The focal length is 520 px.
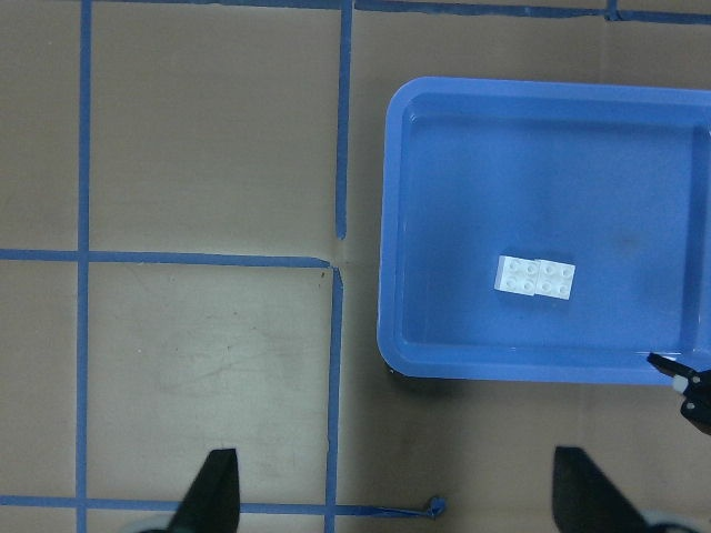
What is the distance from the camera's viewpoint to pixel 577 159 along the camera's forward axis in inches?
19.12

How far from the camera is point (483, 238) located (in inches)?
19.25

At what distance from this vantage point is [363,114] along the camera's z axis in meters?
0.484

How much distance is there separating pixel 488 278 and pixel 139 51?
390mm

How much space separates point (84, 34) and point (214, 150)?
6.32 inches

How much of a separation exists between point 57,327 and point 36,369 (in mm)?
46

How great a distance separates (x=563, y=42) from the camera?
48.2cm

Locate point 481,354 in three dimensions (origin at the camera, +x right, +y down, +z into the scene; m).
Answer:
(0.115, 0.081, 0.482)

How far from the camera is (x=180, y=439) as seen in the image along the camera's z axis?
497 millimetres

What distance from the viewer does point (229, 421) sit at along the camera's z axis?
0.496 metres

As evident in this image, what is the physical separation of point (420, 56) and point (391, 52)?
27 mm

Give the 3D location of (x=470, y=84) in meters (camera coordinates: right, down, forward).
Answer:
(0.099, -0.162, 0.453)

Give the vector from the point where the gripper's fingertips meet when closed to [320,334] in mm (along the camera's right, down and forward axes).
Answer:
(-49, 6, 333)

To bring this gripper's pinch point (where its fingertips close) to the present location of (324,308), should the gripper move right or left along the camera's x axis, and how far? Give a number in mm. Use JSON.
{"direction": "left", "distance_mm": 44}

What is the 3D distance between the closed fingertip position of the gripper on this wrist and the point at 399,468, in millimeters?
366

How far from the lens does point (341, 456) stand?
0.498 meters

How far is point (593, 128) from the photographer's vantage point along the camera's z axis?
48.3cm

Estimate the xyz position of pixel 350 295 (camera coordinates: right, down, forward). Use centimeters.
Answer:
(-0.8, 2.6, 49.1)

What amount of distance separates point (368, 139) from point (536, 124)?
158 mm

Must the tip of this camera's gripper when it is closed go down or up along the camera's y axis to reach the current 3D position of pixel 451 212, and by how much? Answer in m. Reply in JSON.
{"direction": "up", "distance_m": 0.111}

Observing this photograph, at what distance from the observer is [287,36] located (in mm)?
480

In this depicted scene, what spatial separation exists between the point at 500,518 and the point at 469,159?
13.73 inches
